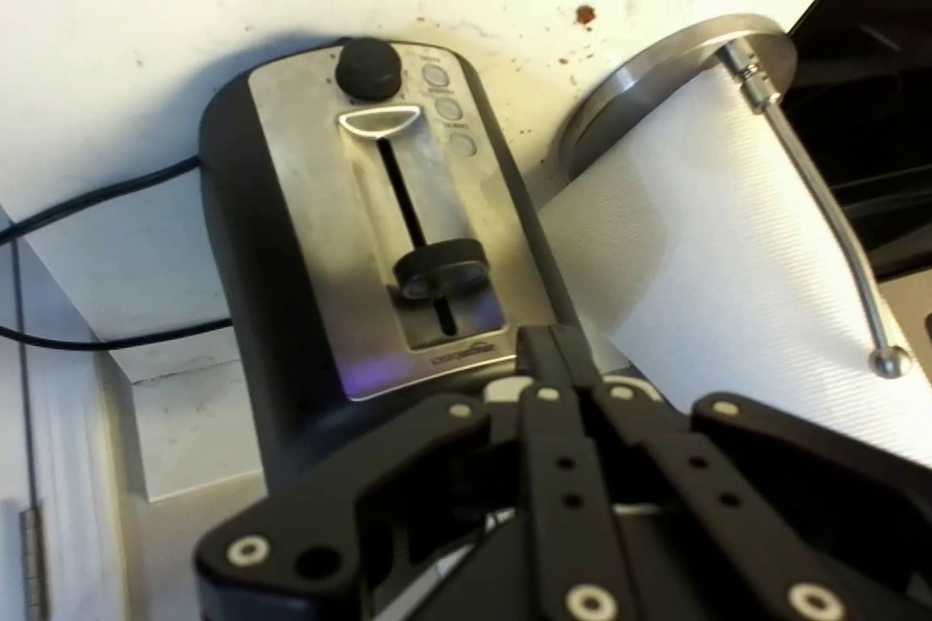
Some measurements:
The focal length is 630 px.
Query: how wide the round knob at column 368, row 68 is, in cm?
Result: 2.8 cm.
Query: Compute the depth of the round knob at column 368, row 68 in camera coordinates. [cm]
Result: 26.9 cm.
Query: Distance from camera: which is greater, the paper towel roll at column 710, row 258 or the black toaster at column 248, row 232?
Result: The paper towel roll.
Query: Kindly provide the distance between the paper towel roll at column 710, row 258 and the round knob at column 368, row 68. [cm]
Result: 23.3 cm.
